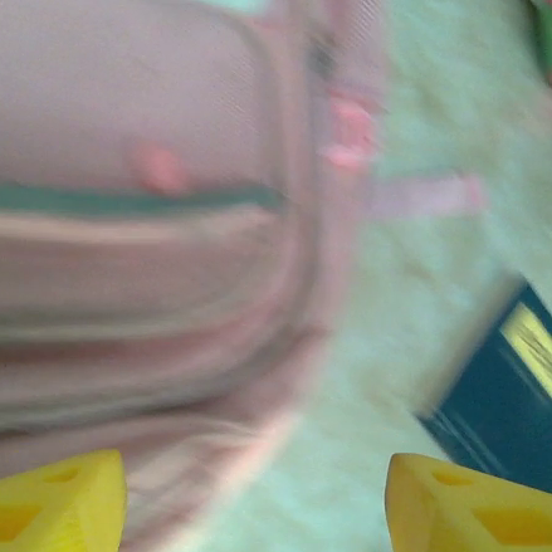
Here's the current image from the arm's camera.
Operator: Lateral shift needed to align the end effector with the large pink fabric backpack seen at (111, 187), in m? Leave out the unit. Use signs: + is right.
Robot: -0.056
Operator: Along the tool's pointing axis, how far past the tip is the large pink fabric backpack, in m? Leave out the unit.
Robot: 0.108
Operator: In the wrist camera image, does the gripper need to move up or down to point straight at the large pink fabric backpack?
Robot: up
